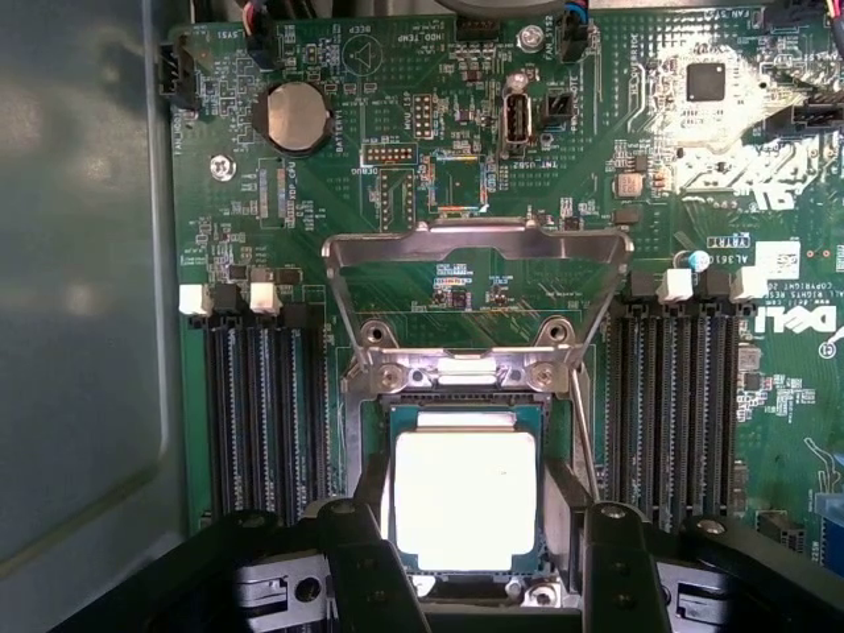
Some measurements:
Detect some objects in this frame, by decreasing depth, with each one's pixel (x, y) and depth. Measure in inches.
black memory slot: [263, 496]; 6.5 in
black memory slot: [288, 478]; 6.4 in
black memory slot: [220, 482]; 6.4 in
silver screw: [222, 166]; 6.2 in
black memory slot: [311, 339]; 6.2 in
black memory slot: [617, 359]; 6.1 in
black memory slot: [666, 358]; 6.1 in
metal CPU socket bracket: [551, 365]; 6.1 in
black memory slot: [699, 359]; 6.0 in
silver screw: [542, 373]; 6.0 in
black memory slot: [731, 351]; 6.0 in
black memory slot: [650, 326]; 6.0 in
green motherboard: [679, 132]; 6.0 in
black memory slot: [685, 330]; 6.0 in
silver screw: [530, 38]; 6.0 in
black memory slot: [718, 325]; 6.0 in
black square chip: [706, 82]; 5.9 in
silver screw: [711, 526]; 3.9 in

